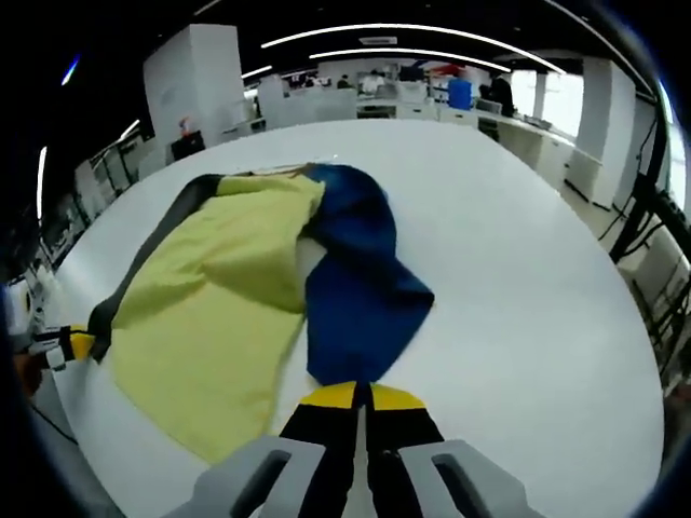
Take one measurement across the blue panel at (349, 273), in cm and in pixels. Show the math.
True size ~ 7.8 cm
Endpoints: (310, 274), (413, 273)
Apparent size = sqrt((413 - 310)**2 + (274 - 273)**2) = 103 px
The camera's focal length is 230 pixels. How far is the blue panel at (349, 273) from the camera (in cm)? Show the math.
Depth = focal length * true size / apparent size = 230 * 7.8 / 103 = 17.4 cm
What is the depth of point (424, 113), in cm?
169.5
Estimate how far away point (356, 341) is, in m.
0.13
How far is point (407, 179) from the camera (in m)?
0.30
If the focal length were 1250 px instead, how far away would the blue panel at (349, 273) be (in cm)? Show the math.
Depth = focal length * true size / apparent size = 1250 * 7.8 / 103 = 94.7 cm
